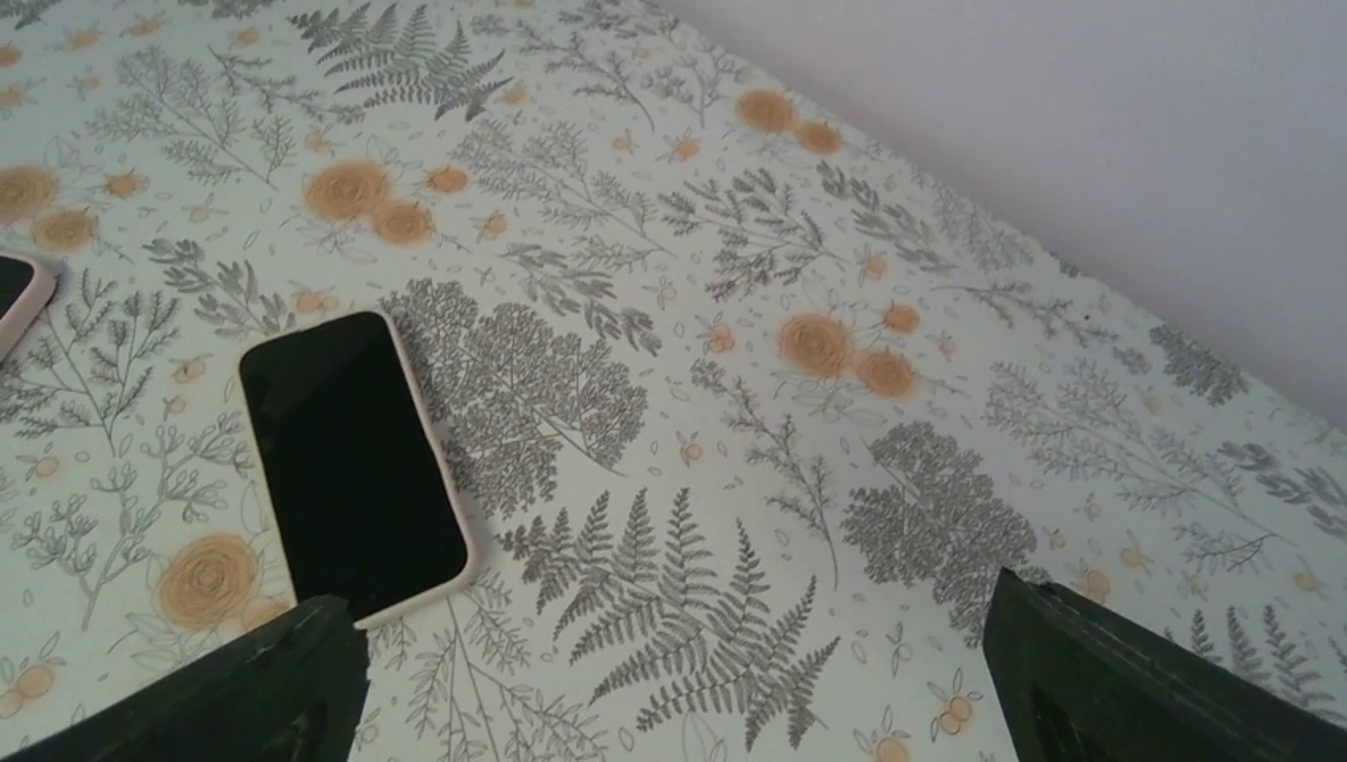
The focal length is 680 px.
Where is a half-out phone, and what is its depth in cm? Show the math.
Location: (362, 499)
Edges: (269, 499), (438, 445)
Span in the image = √((438 − 269)² + (499 − 445)²) = 177 px
Physical span ≈ 7.4 cm
Distance from the camera = focal length × physical span / span in the image = 680 × 7.4 / 177 = 28.4 cm
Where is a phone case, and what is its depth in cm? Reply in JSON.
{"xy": [461, 580], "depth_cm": 28.7}
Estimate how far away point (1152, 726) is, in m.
0.068
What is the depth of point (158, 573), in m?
0.287
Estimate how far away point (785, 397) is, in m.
0.354
